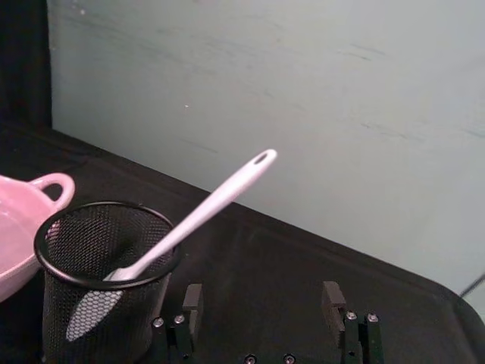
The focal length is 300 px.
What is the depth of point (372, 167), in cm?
70.6
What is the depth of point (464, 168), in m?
0.652
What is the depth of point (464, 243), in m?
0.714
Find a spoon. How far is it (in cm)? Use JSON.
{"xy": [85, 318], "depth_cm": 17.1}
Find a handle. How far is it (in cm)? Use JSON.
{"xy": [253, 170], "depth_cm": 19.5}
